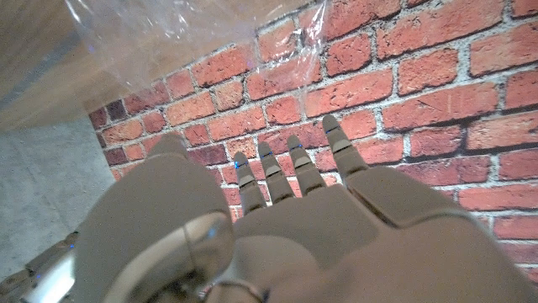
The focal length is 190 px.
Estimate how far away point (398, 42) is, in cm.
35.2
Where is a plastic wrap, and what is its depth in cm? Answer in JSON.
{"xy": [145, 36], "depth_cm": 30.1}
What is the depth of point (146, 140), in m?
0.638
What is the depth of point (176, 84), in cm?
52.9
